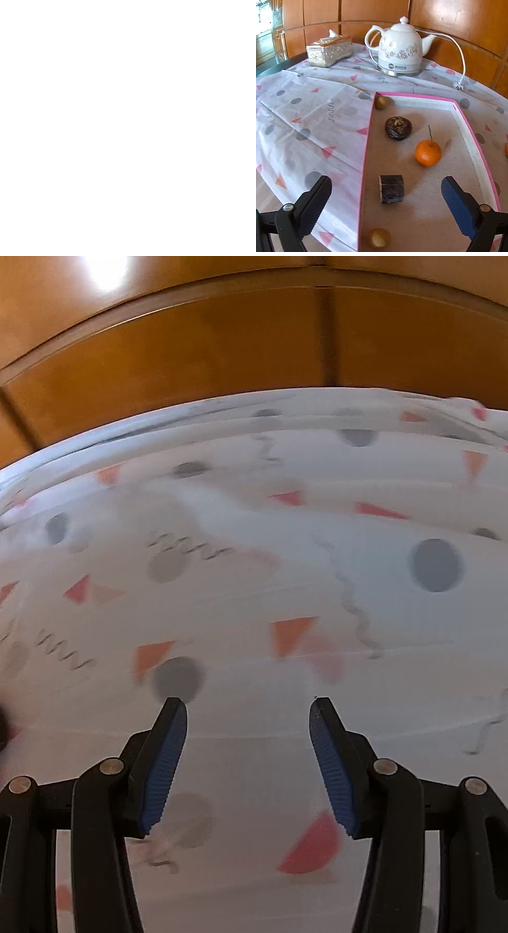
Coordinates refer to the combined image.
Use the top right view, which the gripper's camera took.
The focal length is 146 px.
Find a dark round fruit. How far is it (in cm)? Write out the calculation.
Position in the image: (398, 128)
Endpoints: (384, 128), (412, 128)
Apparent size = 412 − 384 = 28 px
True size ≈ 4.7 cm
Depth = focal length × true size / apparent size = 146 × 4.7 / 28 = 24.5 cm
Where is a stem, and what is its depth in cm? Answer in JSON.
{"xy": [430, 134], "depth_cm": 26.0}
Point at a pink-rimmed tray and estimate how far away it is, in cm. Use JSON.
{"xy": [471, 134], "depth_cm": 23.8}
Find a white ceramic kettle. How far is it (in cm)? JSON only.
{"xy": [399, 48], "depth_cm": 37.4}
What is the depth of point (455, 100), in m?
0.348
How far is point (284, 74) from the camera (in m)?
0.446
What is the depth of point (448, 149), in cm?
24.3
